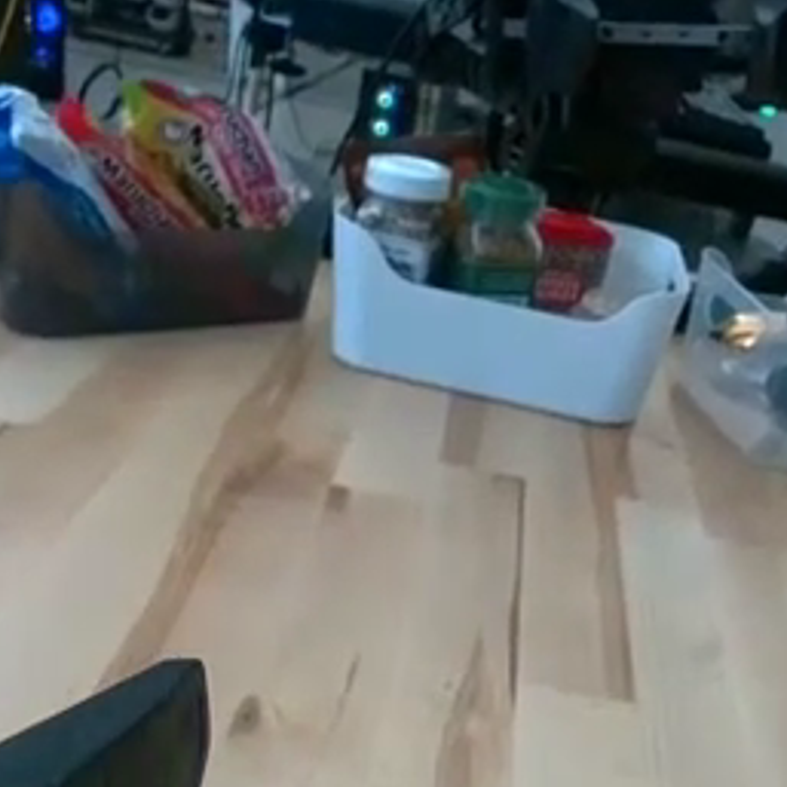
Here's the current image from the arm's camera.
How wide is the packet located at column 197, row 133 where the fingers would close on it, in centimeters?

5 centimeters

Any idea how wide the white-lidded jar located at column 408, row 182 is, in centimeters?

4 centimeters

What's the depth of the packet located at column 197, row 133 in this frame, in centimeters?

54 centimeters

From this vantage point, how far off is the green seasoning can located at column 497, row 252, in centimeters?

52 centimeters

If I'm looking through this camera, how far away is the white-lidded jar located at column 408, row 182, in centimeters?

51 centimeters

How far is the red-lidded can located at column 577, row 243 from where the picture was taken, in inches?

23 inches

